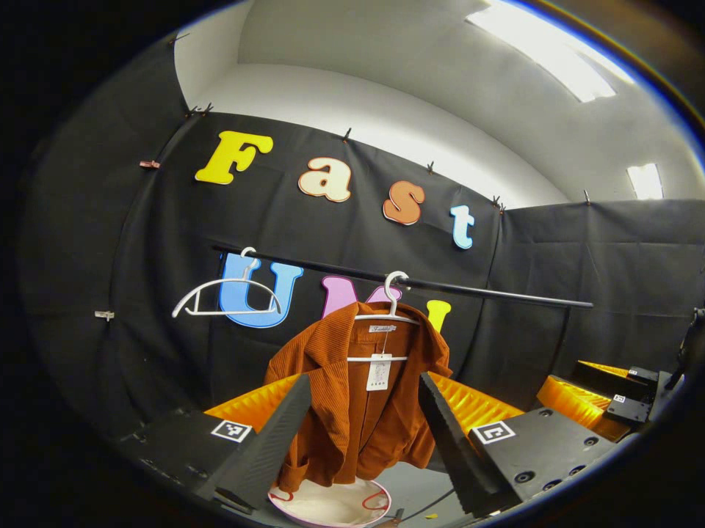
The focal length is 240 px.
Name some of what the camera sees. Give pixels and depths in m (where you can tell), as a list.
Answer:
- thin white hanger (393, 304)
- hamper (331, 505)
- small white paper tag (378, 372): 0.406 m
- jacket (356, 400): 0.375 m

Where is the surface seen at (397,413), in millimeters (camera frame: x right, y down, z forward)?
(86, 344, 377)

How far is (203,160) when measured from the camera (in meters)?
0.81

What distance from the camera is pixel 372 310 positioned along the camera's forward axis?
0.41 m

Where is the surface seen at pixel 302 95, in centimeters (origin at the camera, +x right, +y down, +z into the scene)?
(-35.5, -127.7, 115.9)

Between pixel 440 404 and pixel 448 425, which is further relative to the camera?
pixel 440 404

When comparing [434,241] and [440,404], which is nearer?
[440,404]

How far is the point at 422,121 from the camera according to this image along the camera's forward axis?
5.155 feet

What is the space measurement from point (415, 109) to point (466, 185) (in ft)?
3.63

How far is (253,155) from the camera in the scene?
2.886 ft

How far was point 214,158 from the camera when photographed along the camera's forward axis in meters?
0.82

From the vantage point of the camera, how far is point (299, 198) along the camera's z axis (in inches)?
36.26

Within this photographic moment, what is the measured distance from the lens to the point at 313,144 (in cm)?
97.5

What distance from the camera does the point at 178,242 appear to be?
29.67 inches

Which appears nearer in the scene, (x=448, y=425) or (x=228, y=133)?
(x=448, y=425)

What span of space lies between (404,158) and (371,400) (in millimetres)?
1188

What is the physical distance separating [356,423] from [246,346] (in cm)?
58.9

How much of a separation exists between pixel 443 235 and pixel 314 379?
96.0 cm
